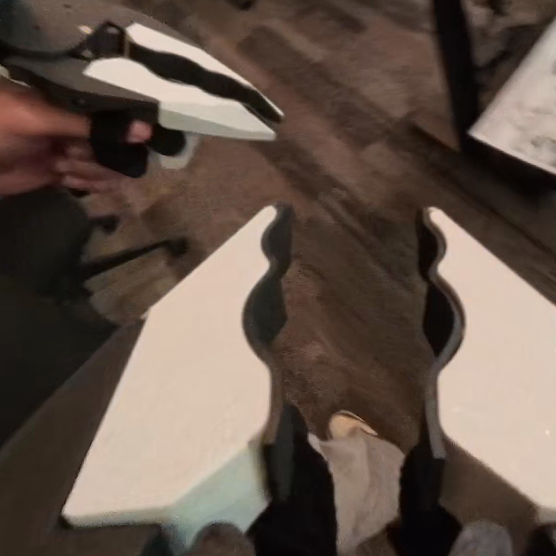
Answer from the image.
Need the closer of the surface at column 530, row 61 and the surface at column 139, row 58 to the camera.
the surface at column 139, row 58
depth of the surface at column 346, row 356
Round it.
5 ft
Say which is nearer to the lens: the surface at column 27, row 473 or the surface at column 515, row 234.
the surface at column 27, row 473
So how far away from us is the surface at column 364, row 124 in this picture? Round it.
6 ft
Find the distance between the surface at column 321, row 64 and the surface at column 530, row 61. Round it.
4 ft
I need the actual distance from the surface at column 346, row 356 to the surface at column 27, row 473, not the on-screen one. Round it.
4 ft
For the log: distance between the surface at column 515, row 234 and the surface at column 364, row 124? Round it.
2 ft
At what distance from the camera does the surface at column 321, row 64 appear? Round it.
7 ft
